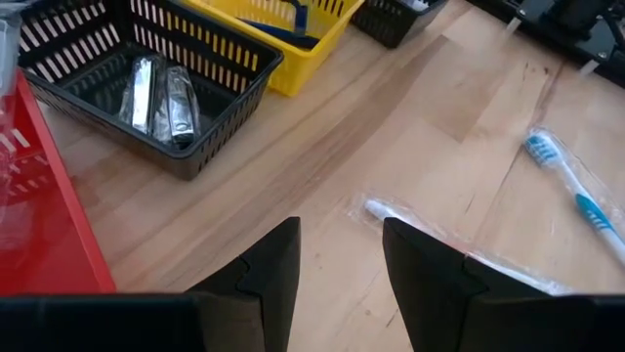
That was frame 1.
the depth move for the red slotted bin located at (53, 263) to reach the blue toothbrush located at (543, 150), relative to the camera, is farther
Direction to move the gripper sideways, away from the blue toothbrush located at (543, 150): left.
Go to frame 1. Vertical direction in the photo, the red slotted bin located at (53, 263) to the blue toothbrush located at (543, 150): up.
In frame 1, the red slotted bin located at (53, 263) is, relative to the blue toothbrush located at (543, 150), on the left.
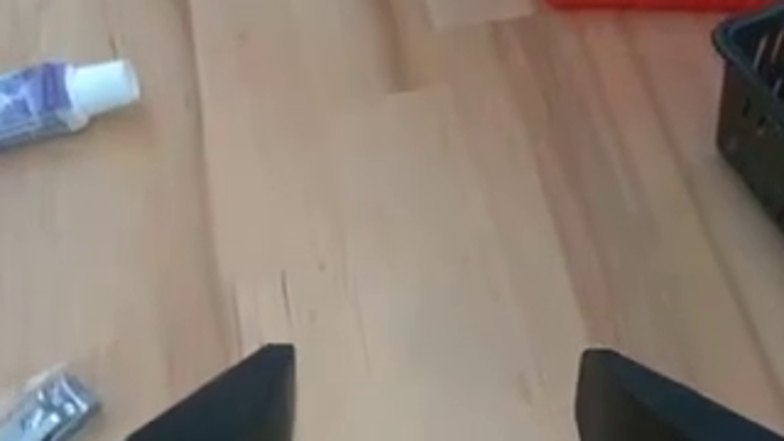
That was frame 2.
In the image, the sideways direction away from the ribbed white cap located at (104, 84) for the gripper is right.
